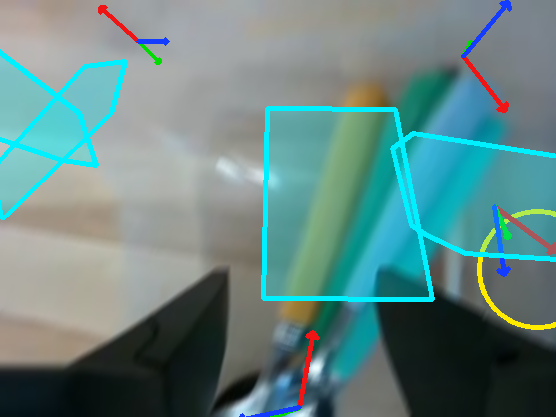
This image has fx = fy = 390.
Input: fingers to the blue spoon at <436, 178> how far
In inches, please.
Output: 2.4 inches
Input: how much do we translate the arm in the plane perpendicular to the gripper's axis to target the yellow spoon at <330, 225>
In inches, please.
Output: 0.5 inches right, then 0.2 inches up
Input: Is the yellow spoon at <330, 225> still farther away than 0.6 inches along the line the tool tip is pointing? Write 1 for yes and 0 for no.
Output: 1
